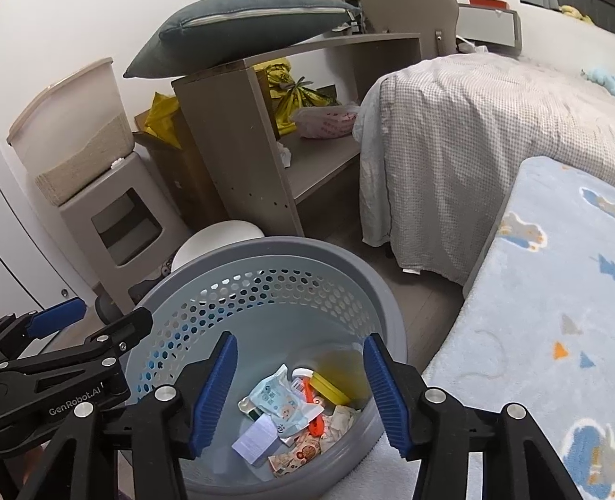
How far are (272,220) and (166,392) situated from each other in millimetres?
650

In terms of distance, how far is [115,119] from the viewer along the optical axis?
1.968 ft

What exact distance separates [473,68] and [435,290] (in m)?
0.605

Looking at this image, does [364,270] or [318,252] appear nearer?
[364,270]

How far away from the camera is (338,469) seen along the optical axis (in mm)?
128

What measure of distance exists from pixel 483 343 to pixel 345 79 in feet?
5.908

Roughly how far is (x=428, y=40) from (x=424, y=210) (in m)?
1.003

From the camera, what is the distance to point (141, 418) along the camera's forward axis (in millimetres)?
58

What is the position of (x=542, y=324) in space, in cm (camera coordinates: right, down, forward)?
(18.5, 5.5, 16.7)

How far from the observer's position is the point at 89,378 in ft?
0.290

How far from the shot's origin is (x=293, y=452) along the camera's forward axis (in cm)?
31.7

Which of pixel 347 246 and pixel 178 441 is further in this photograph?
pixel 347 246

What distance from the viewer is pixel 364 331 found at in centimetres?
26.2

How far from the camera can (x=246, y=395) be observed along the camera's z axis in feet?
1.347

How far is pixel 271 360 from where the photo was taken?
1.356 feet

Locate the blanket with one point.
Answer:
(583,351)

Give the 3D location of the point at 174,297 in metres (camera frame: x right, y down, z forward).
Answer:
(-0.150, 0.053, 0.299)

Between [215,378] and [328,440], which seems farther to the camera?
[328,440]
